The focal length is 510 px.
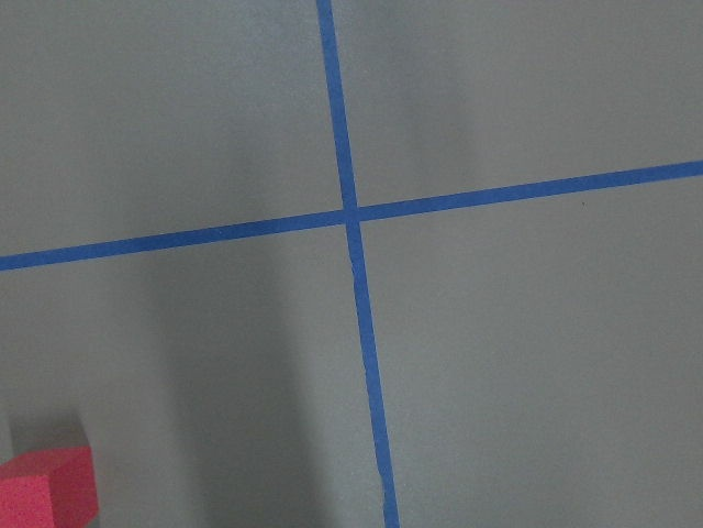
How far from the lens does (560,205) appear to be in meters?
0.357

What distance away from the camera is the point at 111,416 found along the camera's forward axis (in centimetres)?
36.3

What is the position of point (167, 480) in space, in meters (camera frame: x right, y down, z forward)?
(-0.133, 0.157, 0.365)

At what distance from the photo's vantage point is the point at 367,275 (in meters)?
0.359

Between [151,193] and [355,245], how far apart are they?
0.149 m

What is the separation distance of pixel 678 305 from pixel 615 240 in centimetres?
6.5

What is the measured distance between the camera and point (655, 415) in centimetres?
36.1

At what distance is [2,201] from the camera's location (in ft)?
1.176

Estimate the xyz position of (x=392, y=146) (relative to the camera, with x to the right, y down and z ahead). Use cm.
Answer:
(2.9, -8.1, 35.6)

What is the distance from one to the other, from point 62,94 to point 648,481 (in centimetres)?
50.1

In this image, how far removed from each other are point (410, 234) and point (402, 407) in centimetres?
12.3

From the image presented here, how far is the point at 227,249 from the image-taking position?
1.178ft

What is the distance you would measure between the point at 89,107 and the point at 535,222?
32.5cm

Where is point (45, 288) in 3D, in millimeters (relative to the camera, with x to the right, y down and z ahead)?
(-218, 19, 360)

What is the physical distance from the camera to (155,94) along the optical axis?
0.356 meters

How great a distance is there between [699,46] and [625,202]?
0.395 ft

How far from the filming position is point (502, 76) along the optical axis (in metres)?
0.354

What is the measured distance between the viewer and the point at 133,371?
1.189 ft
